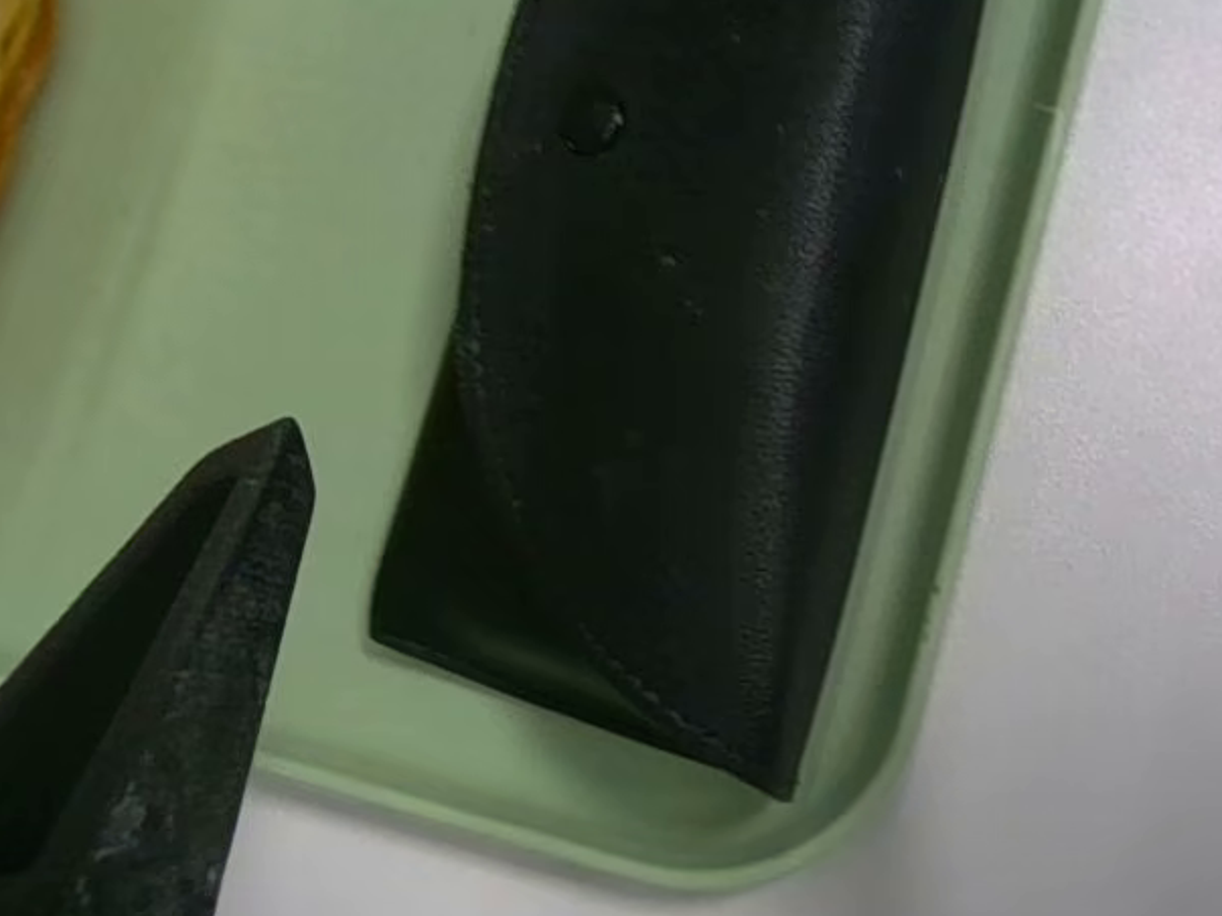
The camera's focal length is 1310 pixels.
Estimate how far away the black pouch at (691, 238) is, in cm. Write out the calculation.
True span ≈ 6.5 cm
Edges: (474, 187), (916, 292)
Span in pixels = √((916 − 474)² + (292 − 187)²) = 454 px
Depth = focal length × true span / span in pixels = 1310 × 6.5 / 454 = 18.8 cm
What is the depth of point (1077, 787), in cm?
20.8
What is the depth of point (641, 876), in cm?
20.1
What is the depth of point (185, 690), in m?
0.09
